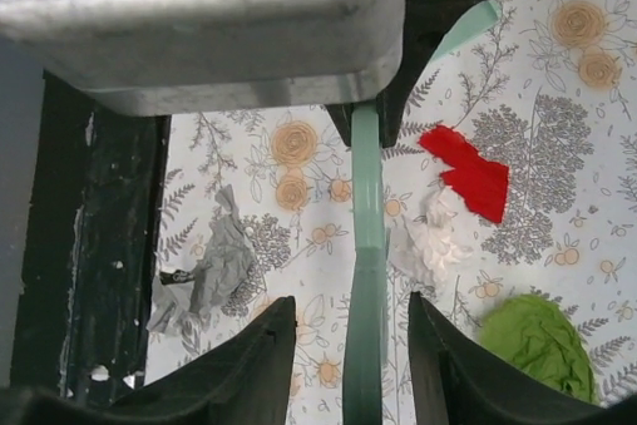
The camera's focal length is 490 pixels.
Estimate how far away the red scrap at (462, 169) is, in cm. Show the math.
Real size ~ 7.9 cm
Opposite edges: (420, 140), (506, 201)
Size in the image = sqrt((506 - 420)**2 + (201 - 140)**2) = 105 px
Depth = focal length * real size / size in the image = 490 * 7.9 / 105 = 36.9 cm
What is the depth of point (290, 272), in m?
0.384
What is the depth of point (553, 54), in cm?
37.2
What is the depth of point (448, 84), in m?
0.384
